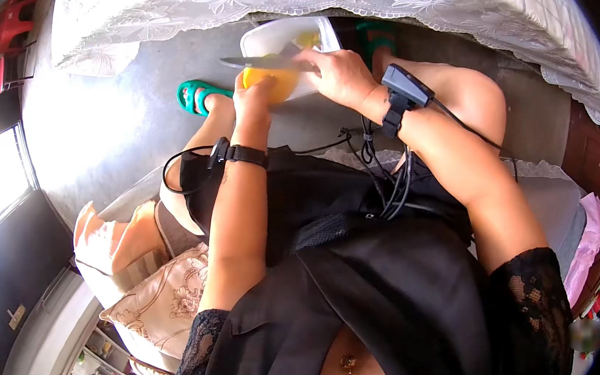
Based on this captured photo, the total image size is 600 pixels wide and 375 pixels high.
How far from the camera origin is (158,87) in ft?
2.41

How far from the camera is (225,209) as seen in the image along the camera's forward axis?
33.2 centimetres

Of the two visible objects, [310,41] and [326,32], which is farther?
[310,41]

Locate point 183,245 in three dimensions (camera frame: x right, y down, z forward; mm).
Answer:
(-294, 146, 506)

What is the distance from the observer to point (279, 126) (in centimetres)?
80.8

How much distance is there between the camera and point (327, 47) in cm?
46.2

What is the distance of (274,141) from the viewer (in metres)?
0.84

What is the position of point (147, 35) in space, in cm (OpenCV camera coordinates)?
(-25.1, -26.1, 25.2)

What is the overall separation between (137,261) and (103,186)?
98.2cm

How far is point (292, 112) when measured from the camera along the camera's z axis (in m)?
0.77

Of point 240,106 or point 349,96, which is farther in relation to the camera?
point 240,106

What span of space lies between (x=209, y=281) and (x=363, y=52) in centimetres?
79.8

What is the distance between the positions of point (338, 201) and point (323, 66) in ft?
0.69

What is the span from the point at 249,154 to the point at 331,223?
16.5 centimetres

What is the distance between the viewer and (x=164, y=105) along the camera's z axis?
767 mm

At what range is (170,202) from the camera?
345 millimetres

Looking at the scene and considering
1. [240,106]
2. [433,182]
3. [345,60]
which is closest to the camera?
[345,60]

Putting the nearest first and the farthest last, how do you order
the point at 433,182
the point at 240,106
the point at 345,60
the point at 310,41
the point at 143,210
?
the point at 345,60, the point at 433,182, the point at 240,106, the point at 143,210, the point at 310,41

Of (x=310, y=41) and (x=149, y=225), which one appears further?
(x=310, y=41)

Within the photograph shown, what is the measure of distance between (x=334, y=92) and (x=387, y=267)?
0.825ft

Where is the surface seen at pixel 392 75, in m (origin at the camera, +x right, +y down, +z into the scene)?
(0.121, -0.145, 0.250)

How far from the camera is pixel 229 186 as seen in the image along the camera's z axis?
34.2 centimetres

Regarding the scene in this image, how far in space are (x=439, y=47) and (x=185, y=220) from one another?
95.3 centimetres
